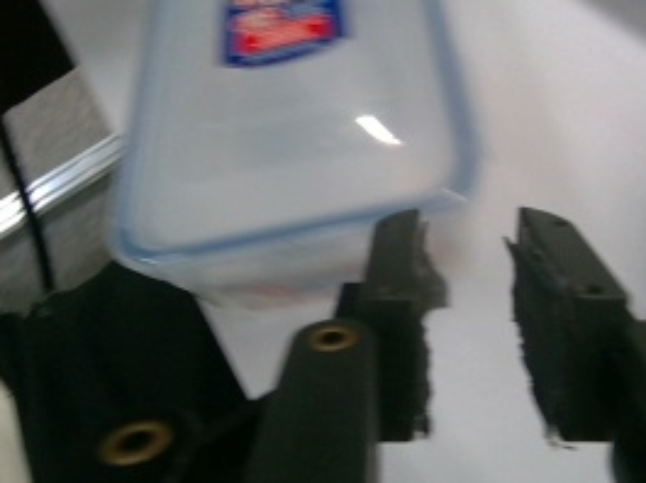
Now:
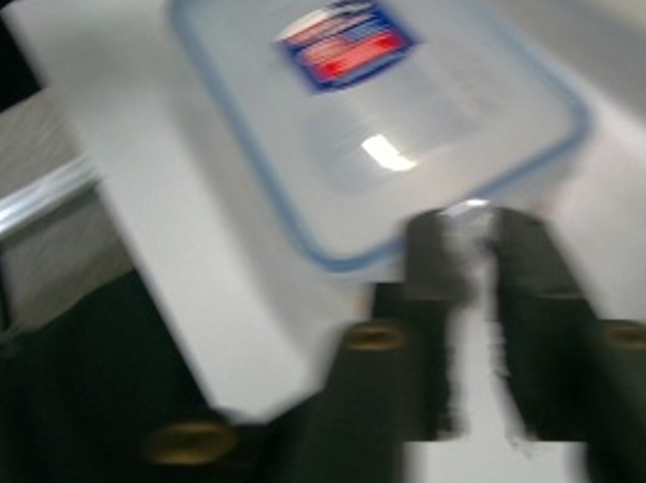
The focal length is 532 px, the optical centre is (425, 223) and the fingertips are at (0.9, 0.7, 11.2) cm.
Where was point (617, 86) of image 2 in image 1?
[639, 18]
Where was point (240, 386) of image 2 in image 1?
[253, 359]
